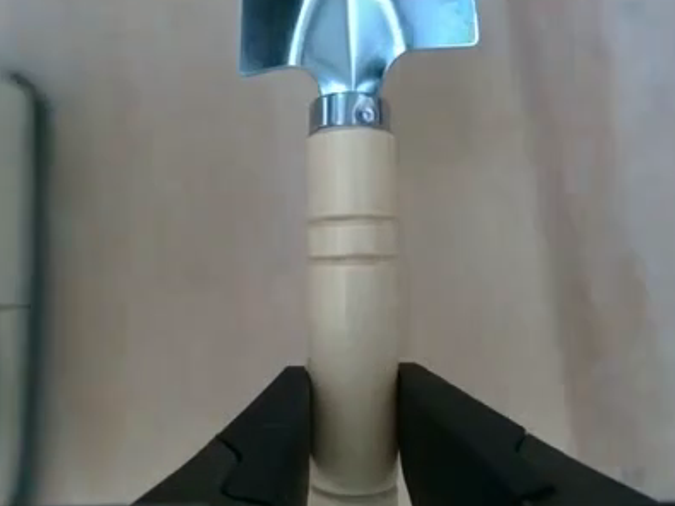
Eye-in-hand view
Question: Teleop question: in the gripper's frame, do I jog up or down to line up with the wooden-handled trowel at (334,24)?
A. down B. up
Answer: B.

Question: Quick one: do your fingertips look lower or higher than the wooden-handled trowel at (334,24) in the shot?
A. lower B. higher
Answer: A.

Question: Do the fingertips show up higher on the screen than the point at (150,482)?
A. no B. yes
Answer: B.

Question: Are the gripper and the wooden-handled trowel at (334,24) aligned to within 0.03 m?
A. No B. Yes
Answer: A.

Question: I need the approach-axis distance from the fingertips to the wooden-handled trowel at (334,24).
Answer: 14 mm.

